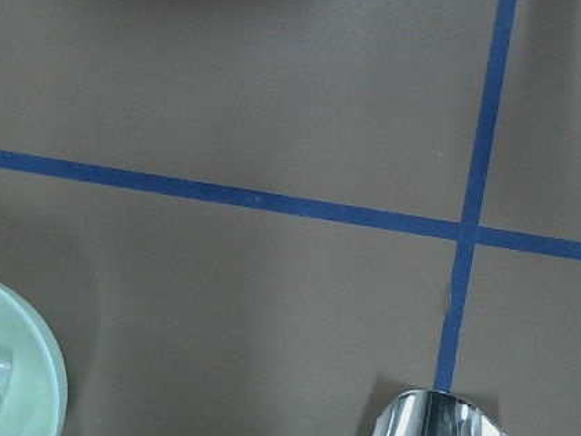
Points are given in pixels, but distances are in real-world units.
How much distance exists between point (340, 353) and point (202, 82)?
17.1cm

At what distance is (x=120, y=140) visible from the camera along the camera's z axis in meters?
0.36

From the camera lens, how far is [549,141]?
1.160ft

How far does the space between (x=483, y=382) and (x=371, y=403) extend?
0.06 m

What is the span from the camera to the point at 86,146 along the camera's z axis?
1.196 feet

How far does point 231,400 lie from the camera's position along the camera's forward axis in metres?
0.35

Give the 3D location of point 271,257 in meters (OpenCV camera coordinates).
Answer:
(-0.011, 0.022, 0.358)

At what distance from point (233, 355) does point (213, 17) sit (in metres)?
0.19

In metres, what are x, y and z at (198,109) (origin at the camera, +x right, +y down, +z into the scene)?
(-0.052, -0.061, 0.363)

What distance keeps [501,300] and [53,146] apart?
10.45 inches

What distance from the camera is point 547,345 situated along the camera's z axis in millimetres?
349

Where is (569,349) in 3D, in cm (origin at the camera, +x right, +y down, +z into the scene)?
(15.6, 7.4, 34.8)

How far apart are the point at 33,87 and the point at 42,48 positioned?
2.2 cm

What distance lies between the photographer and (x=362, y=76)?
360 mm

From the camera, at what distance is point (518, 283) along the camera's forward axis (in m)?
0.35

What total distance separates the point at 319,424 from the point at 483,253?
0.13 m

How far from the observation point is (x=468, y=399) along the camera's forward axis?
35.0 centimetres

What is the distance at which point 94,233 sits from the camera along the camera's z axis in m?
0.36
